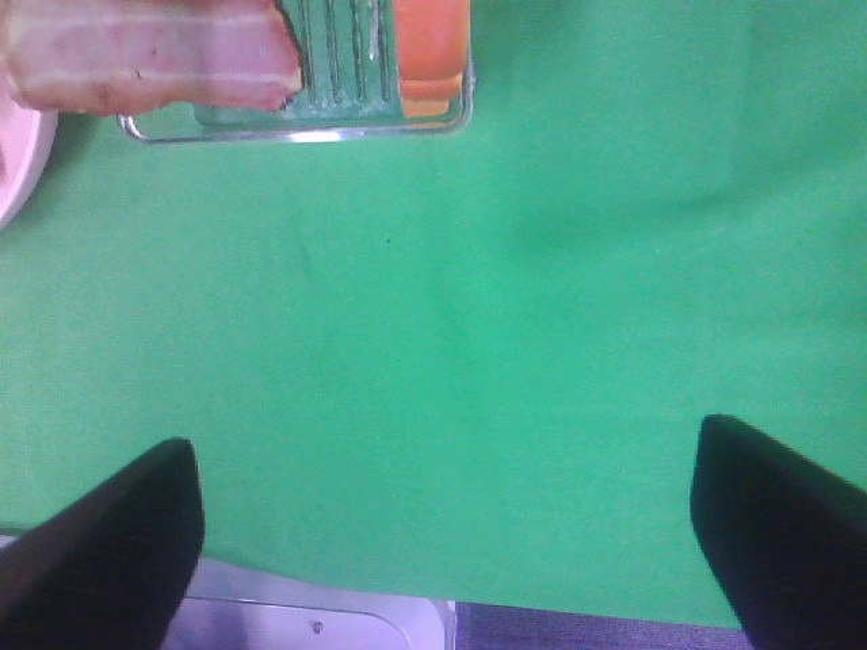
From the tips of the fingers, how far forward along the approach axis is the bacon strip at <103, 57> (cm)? 15.2
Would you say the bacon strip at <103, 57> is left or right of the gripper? left
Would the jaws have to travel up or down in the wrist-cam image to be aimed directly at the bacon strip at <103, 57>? up
